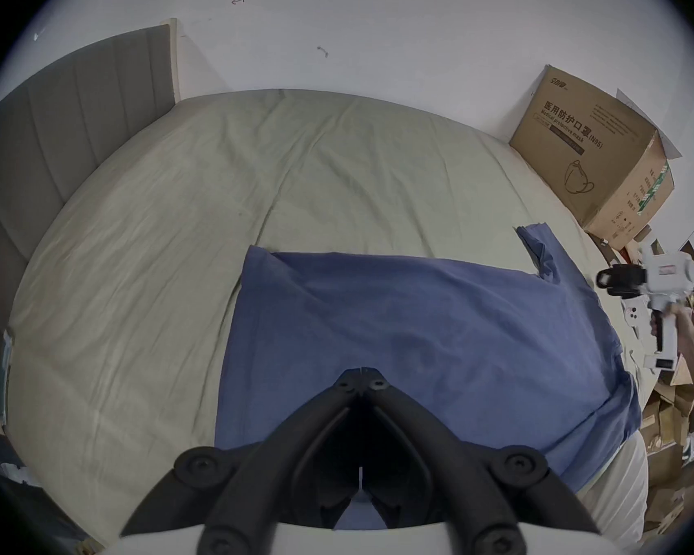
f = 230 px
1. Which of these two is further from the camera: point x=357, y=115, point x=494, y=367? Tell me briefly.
Point x=357, y=115 is further away.
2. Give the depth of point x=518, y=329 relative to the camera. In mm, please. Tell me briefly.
The depth is 229 mm.
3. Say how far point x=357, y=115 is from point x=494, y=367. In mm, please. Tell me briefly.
roughly 656 mm
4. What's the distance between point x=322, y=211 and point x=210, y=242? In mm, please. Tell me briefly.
It comes to 143 mm.
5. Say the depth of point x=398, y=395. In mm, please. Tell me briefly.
Estimated at 80 mm.
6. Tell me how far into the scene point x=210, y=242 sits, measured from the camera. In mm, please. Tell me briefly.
The depth is 235 mm.
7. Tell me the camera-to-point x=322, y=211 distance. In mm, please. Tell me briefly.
It's roughly 287 mm from the lens.
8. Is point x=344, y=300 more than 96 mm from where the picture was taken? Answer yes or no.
Yes
